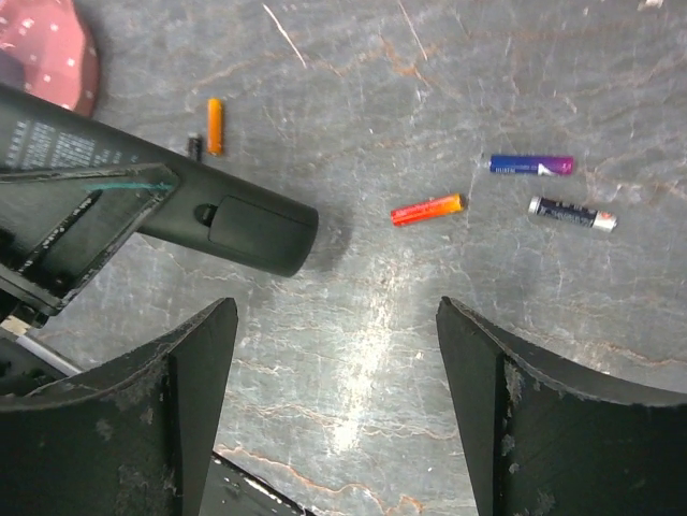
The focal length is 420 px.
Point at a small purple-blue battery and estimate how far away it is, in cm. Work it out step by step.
Position in the image: (542, 166)
Opposite edges: (490, 163), (572, 166)
Size in pixels = √((572 − 490)² + (166 − 163)²) = 82 px
Actual size ≈ 4.3 cm
Distance = focal length × actual size / size in pixels = 420 × 4.3 / 82 = 22.0 cm
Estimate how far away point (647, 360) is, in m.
0.211
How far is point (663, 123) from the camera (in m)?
0.217
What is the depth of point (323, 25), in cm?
30.1
